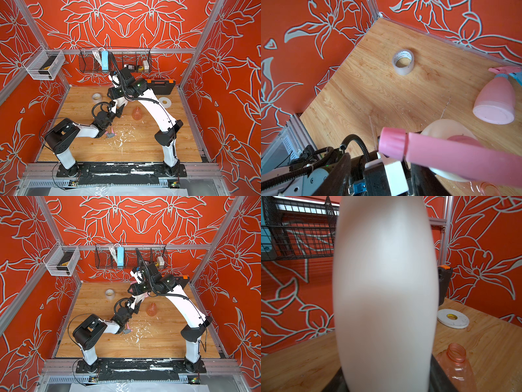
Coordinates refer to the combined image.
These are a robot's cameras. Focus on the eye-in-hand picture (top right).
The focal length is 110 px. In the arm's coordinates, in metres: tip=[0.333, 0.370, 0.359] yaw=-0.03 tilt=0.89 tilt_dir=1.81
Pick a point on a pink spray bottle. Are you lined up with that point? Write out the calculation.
Pink spray bottle: pixel (495, 101)
Where the gripper would land if lowered vertically: (410, 146)
Error right in the image ≈ 0.235 m
Error up in the image ≈ 0.109 m
Image right, in the arm's axes = (cos(yaw), sin(yaw)) = (cos(-0.03), sin(-0.03)) = (1.000, -0.030)
Image up, in the arm's axes = (-sin(yaw), cos(yaw)) = (0.030, 1.000)
Move = error right · image right + error up · image up = 0.235 · (1.000, -0.030) + 0.109 · (0.030, 1.000) = (0.238, 0.102) m
Goal = tip + move = (0.333, 0.370) + (0.238, 0.102) = (0.571, 0.472) m
Length of the move = √(0.238² + 0.102²) = 0.259 m
Lined up (within 0.02 m)? 0.259 ≥ 0.02, so no
